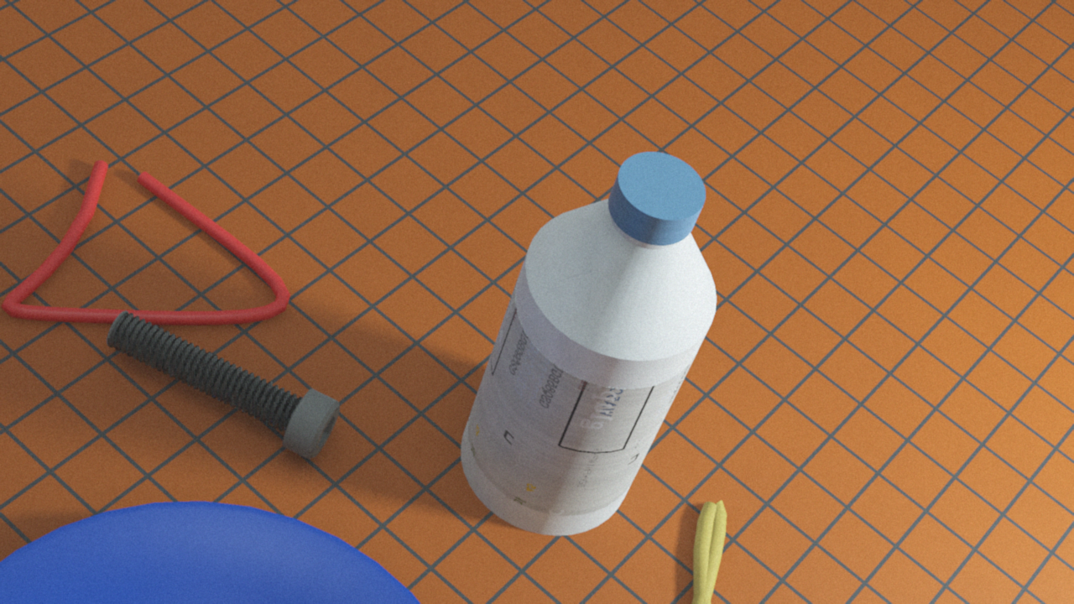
1. Find the distance between the bottle located at (591, 351) and the camera. Report lengths in cm.
~60.2 cm.
2. Distance, the bottle located at (591, 351) to the bolt located at (229, 383) (cm)?
~15.6 cm.
3. the depth at the surface at (789, 477) (cm)?
~73.4 cm.
4. From the camera, how far is the surface at (679, 164) (cm)?
~59.3 cm.
5. depth of the bolt located at (229, 383)
Report lengths in cm.
~67.8 cm.
